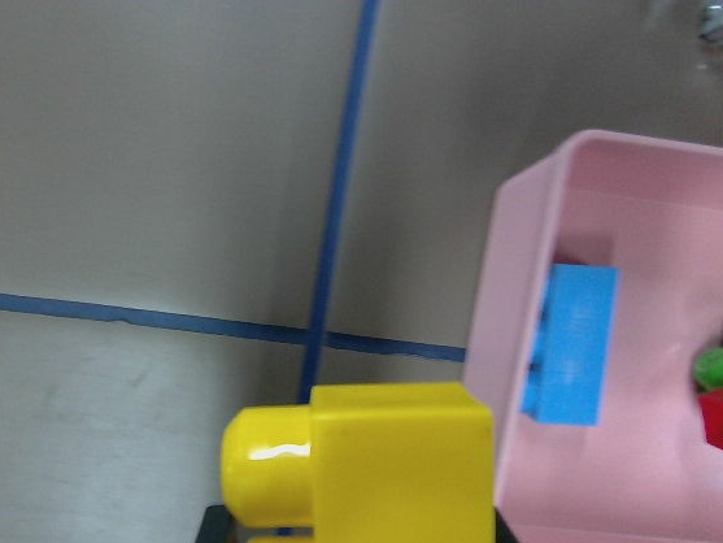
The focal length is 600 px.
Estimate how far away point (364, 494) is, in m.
0.13
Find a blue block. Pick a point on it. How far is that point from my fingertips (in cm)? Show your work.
Where the fingertips would meet: at (357, 530), depth ≈ 16.0 cm
Blue block: at (565, 379), depth ≈ 36.3 cm
Ahead = object depth - fingertip depth = 36.3 - 16.0 = 20.3 cm
Right of the fingertips ≈ 14.1 cm
Down from the fingertips ≈ -1.8 cm
Distance = sqrt(ahead^2 + right^2 + down^2) = sqrt(20.3^2 + 14.1^2 + (-1.8)^2) = 24.8 cm
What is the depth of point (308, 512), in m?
0.13
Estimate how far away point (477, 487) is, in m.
0.13
